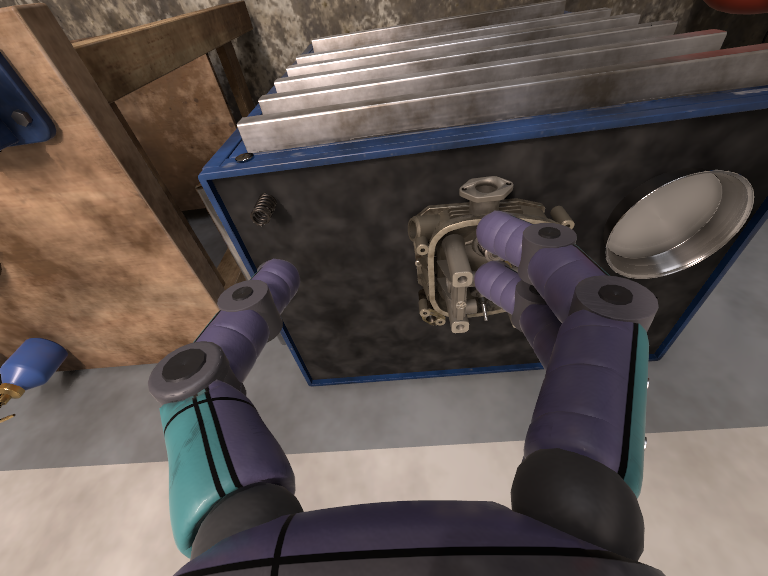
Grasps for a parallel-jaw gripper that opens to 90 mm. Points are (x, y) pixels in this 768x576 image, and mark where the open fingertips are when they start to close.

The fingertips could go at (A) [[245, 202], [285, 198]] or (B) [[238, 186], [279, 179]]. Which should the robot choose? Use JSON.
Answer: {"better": "A", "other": "slips"}

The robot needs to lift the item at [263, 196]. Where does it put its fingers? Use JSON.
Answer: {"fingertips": [[249, 195], [283, 212]]}

